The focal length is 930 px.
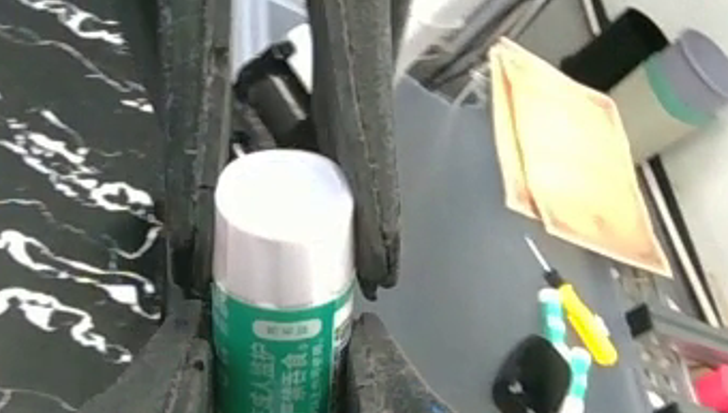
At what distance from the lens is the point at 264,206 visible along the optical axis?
11.1 centimetres

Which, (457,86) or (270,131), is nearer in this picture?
(270,131)

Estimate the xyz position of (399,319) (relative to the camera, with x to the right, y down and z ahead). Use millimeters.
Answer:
(27, 90, 741)

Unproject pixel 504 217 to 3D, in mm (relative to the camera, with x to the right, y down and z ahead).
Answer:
(134, 10, 912)

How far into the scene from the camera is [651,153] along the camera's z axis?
2.855 meters

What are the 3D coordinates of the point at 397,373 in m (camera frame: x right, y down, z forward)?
(0.004, 0.020, 0.110)

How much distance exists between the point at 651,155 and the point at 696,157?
139 millimetres

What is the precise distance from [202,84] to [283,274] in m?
0.026

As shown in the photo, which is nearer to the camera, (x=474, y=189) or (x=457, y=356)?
(x=457, y=356)

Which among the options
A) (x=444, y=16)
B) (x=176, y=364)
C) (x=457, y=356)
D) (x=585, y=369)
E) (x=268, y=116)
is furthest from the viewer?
(x=585, y=369)

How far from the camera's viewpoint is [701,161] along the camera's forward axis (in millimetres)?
2860

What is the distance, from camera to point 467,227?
0.866 metres

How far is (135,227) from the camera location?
628 millimetres

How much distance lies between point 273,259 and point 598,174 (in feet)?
3.249

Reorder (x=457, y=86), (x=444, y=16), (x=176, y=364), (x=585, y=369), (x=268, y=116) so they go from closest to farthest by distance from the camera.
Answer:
1. (x=176, y=364)
2. (x=444, y=16)
3. (x=268, y=116)
4. (x=585, y=369)
5. (x=457, y=86)

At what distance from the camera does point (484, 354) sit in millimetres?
784

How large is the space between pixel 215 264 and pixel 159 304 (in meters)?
0.508

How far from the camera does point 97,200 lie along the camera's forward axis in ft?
2.038

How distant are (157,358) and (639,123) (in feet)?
9.241

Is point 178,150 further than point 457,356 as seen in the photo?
No

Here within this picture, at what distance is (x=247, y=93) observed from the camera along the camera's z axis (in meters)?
0.609

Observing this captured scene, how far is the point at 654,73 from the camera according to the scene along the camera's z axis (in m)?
2.734

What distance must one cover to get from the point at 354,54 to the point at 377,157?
0.014 metres
